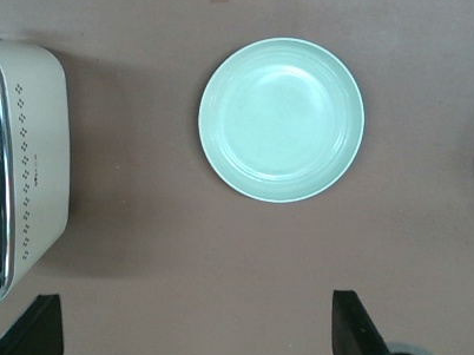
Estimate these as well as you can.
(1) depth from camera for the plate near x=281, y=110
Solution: 56.2 centimeters.
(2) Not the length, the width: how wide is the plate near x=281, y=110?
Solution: 20.0 centimeters.
